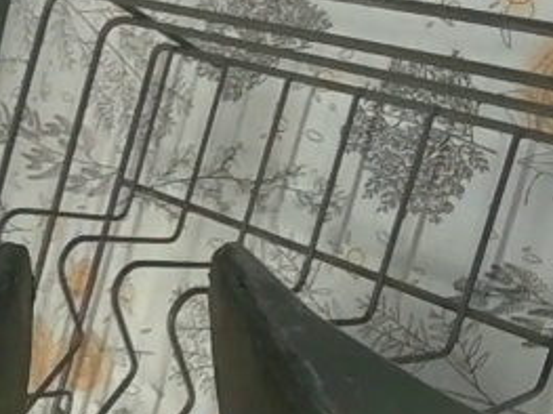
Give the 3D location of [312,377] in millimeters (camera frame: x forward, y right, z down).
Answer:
(91, 3, 16)

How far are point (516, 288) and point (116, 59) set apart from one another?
216 millimetres

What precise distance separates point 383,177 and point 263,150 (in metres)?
0.056

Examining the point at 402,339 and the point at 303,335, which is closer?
the point at 303,335

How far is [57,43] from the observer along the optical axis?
0.462m

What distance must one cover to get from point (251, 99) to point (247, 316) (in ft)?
0.948

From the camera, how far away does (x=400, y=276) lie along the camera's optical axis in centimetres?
35.1

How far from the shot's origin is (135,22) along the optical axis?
0.365m

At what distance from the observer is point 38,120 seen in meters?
0.465

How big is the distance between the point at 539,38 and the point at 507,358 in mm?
110

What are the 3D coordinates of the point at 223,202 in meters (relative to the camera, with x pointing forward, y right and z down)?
(0.397, -0.024, -0.002)

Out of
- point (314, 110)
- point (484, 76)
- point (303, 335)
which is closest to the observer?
point (303, 335)

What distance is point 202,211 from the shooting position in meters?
0.399

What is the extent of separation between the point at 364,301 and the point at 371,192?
0.042m

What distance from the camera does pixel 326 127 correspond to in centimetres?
37.2

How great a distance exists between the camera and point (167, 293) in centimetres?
41.0

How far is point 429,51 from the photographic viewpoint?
0.352m

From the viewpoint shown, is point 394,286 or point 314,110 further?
point 314,110

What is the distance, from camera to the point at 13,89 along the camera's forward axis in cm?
48.0

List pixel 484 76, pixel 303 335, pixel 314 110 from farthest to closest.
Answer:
1. pixel 314 110
2. pixel 484 76
3. pixel 303 335

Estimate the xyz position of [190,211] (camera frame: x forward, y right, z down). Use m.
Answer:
(0.407, -0.039, 0.002)

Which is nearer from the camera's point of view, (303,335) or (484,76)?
(303,335)

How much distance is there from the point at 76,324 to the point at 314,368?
1.187ft
